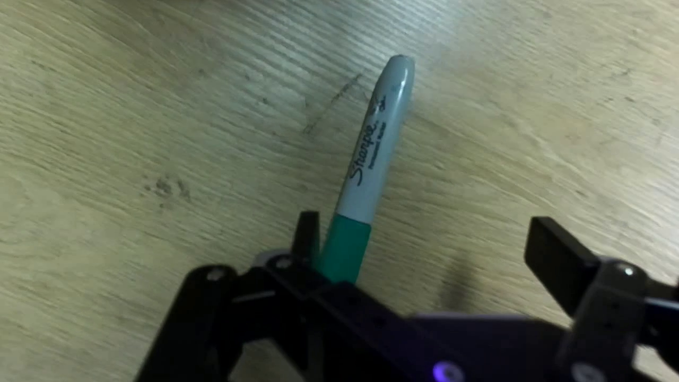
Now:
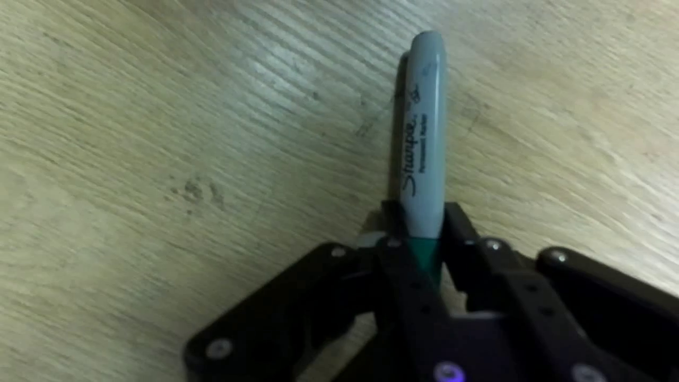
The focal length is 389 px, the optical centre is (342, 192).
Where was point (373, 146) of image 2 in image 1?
[318, 141]
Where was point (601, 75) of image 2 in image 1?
[522, 68]
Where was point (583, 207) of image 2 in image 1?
[511, 187]
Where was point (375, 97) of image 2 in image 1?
[318, 99]
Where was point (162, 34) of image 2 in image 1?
[131, 55]
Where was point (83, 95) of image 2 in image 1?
[67, 110]
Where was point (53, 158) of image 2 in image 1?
[45, 165]
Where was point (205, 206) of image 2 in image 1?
[174, 200]
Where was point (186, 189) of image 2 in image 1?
[158, 186]
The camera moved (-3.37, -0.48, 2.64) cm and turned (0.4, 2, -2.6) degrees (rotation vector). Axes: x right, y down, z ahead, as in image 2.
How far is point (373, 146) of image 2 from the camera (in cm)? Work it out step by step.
In image 1: (318, 141)
Lens distortion: small
With the camera's turn undone = (318, 141) rotated by (-0.4, -2, 2.6) degrees = (307, 142)
Parallax in x = 307 - 373 = -66 px
Pixels from centre = 307 - 342 = -35 px
Depth = (focal length * move right - pixels from centre * move ahead) / parallax = (389 * (-3.37) - (-35) * 2.64) / (-66) = (-1310.93 - (-92.4)) / (-66) = -1218.53 / (-66) = 18.5 cm
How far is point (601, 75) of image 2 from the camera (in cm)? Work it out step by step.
In image 1: (522, 68)
Lens distortion: small
With the camera's turn undone = (522, 68) rotated by (-0.4, -2, 2.6) degrees = (511, 81)
Parallax in x = 511 - 601 = -90 px
Pixels from centre = 511 - 342 = 169 px
Depth = (focal length * move right - pixels from centre * move ahead) / parallax = (389 * (-3.37) - 169 * 2.64) / (-90) = (-1310.93 - 446.16) / (-90) = -1757.09 / (-90) = 19.5 cm
